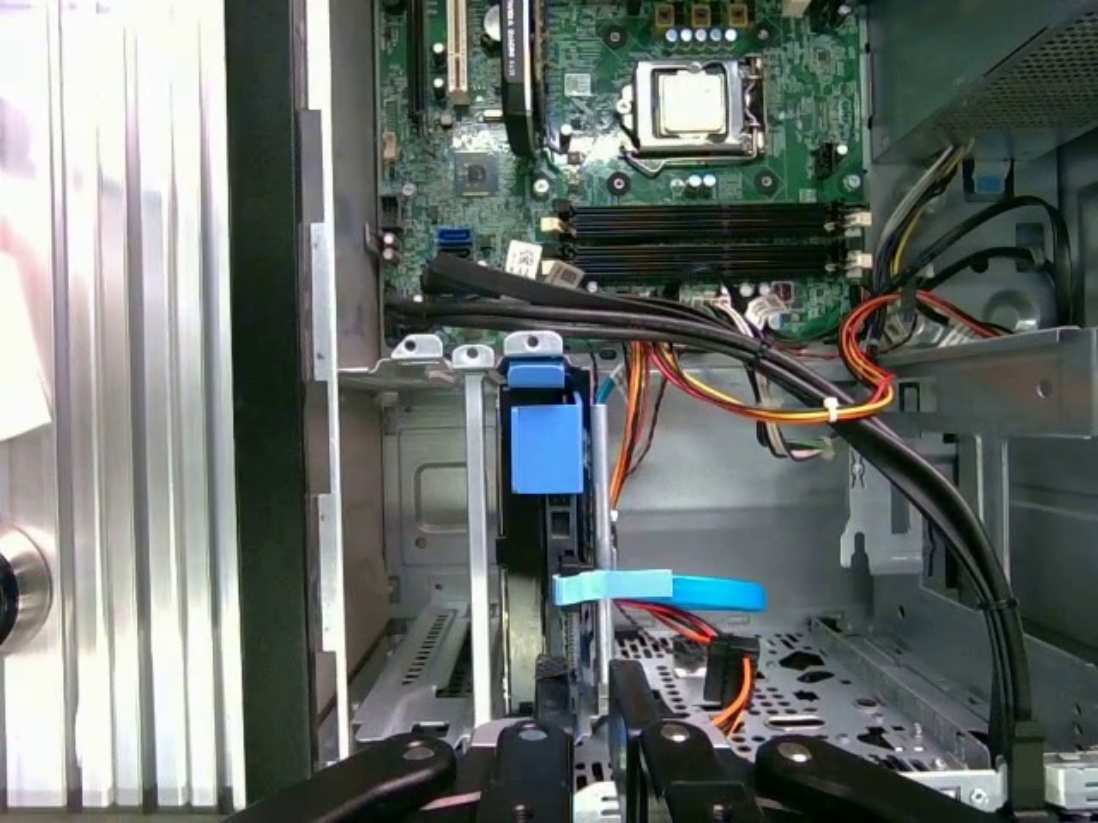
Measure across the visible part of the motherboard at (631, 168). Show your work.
True span: about 24.3 cm
Edge pixels: (380, 168), (862, 168)
Apparent span = 862 - 380 = 482 px
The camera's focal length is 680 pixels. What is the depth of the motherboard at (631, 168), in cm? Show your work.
Distance = focal length * true span / apparent span = 680 * 24.3 / 482 = 34.3 cm
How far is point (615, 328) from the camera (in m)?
0.272
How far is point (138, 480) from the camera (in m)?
0.356
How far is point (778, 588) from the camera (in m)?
0.356
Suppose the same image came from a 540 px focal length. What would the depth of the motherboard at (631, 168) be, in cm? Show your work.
Distance = focal length * true span / apparent span = 540 * 24.3 / 482 = 27.2 cm
